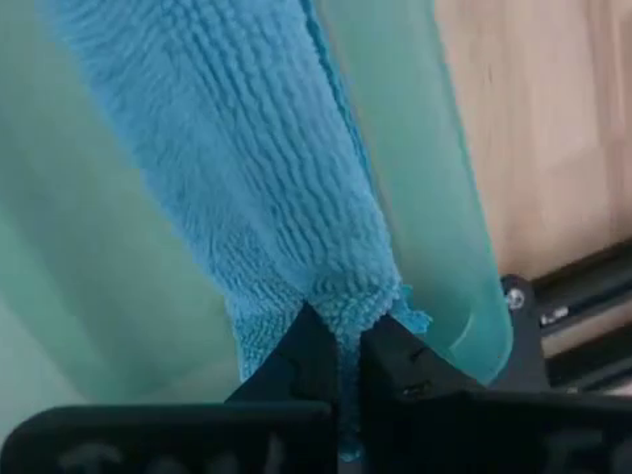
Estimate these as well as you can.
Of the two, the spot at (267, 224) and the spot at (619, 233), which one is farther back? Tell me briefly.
Probably the spot at (619, 233).
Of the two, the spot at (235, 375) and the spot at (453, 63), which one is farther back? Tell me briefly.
Probably the spot at (235, 375).
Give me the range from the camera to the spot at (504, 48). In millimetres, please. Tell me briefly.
180 mm, roughly.
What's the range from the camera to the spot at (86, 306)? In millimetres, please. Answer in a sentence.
It's 176 mm away.
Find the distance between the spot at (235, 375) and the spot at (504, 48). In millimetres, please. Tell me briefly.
Somewhere around 188 mm.
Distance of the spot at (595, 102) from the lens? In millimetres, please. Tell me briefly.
Roughly 199 mm.
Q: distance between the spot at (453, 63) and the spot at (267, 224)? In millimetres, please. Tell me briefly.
approx 114 mm
